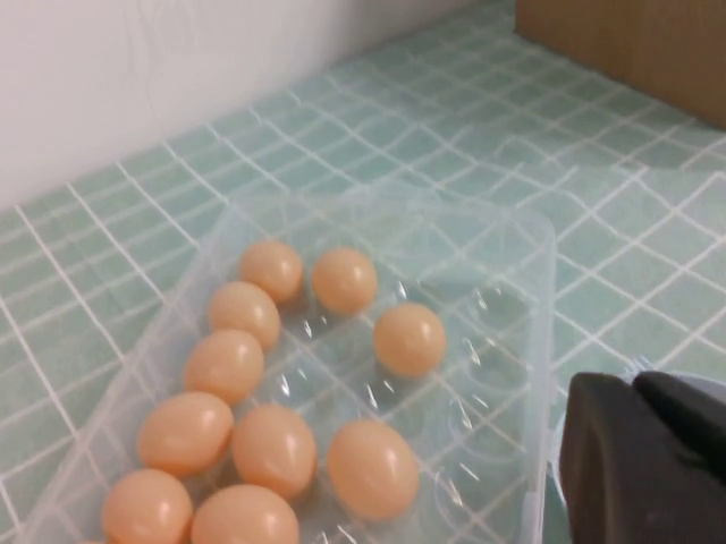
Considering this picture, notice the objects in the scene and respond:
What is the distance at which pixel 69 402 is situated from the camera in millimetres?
456

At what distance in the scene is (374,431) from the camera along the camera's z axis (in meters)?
0.36

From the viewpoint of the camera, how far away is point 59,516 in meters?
0.33

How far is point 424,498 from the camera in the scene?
1.214 feet

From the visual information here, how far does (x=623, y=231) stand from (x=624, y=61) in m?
0.25

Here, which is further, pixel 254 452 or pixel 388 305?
pixel 388 305

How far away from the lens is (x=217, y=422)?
378 mm

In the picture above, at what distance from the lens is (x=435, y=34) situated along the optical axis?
2.774 ft

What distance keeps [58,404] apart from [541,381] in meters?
0.31

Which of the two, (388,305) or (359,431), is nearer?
(359,431)

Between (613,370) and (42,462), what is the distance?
350 millimetres

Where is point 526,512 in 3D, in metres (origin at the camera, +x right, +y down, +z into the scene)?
(0.082, 0.120, 0.355)

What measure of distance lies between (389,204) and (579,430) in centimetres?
44.6

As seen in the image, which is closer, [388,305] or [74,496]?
[74,496]

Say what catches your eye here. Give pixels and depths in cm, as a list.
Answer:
- box wall (542, 306): 45.7 cm

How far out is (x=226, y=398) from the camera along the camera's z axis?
400mm

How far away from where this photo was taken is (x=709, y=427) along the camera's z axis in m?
0.09

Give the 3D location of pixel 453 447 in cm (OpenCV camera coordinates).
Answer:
(5.0, 9.6, 39.2)
